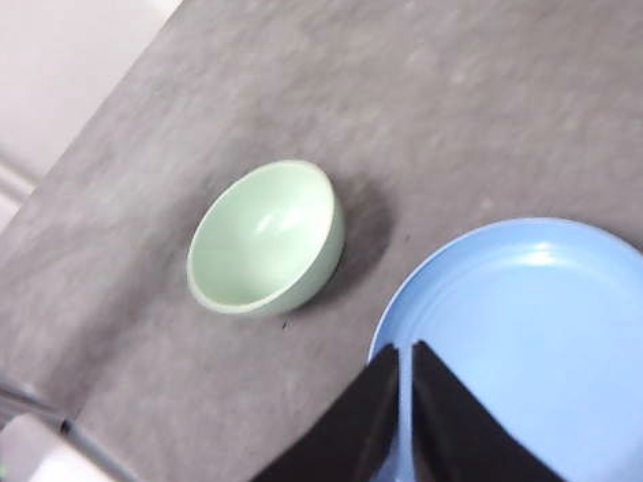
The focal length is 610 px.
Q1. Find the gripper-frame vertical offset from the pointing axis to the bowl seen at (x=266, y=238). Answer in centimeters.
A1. 14.7cm down

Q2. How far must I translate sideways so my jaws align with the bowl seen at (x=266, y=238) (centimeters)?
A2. 12.2cm left

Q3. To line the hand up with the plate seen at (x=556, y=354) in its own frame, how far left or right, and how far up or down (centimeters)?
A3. 9.4cm right; 14.6cm down

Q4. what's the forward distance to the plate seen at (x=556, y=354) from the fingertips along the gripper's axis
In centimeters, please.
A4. ~22.0cm

